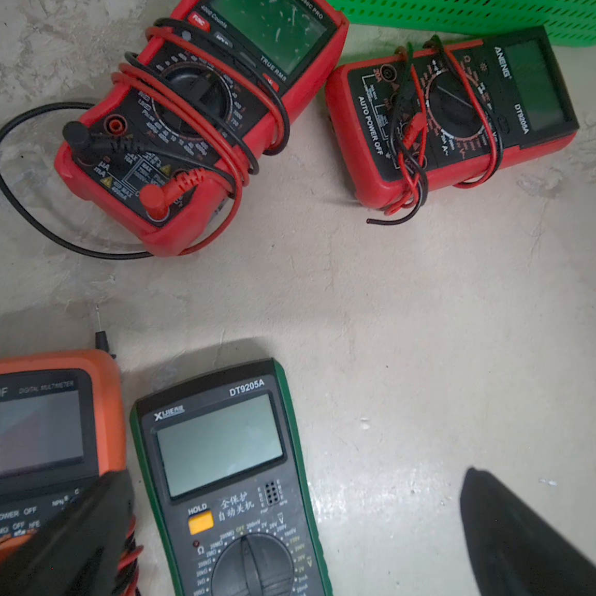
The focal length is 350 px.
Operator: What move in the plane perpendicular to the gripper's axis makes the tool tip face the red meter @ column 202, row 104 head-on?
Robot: Left by 4.6 centimeters, up by 8.7 centimeters.
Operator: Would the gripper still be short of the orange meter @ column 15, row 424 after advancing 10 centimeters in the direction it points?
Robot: No.
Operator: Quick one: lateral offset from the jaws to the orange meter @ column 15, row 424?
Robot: Left by 12.6 centimeters.
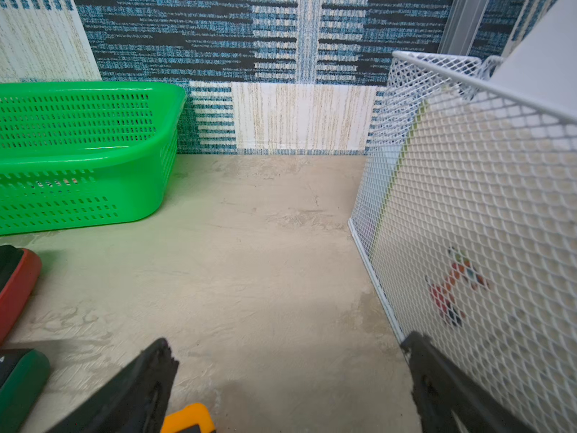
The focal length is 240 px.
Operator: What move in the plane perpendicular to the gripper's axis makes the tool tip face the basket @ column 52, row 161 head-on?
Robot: Left by 21.4 centimeters, up by 3.0 centimeters.
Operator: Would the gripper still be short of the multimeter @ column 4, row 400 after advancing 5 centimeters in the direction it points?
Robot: No.
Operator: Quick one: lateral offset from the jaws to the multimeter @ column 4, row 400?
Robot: Left by 17.4 centimeters.
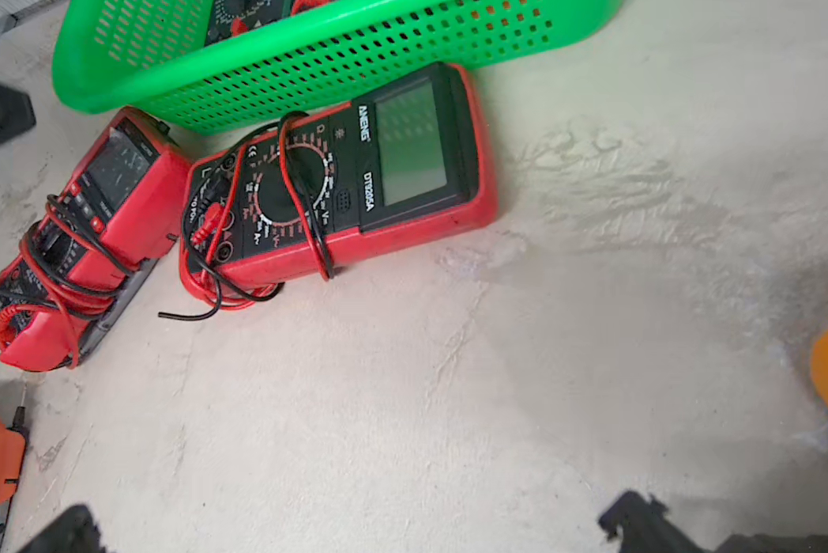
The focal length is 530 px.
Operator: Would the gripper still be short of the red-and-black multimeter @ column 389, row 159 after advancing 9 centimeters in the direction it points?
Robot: Yes.
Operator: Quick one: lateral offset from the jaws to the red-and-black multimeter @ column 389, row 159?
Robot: Right by 1.5 centimeters.
